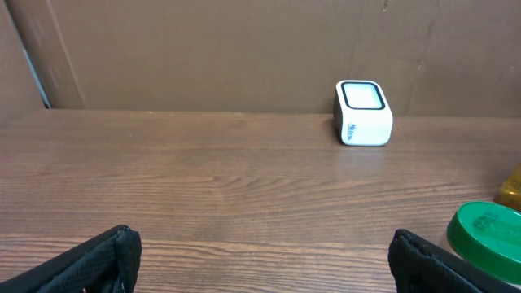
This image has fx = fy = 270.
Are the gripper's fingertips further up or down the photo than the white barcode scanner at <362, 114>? Down
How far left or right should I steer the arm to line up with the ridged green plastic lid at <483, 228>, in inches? 7.2 inches right
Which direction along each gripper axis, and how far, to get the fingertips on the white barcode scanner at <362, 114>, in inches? 7.1 inches right, 3.2 inches down and 14.9 inches forward
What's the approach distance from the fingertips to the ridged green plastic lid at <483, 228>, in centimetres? 9.2 centimetres
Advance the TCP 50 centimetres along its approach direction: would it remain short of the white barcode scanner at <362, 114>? Nope
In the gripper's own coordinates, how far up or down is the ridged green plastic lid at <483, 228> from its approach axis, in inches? 3.2 inches down
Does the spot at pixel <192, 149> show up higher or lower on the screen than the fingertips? Higher
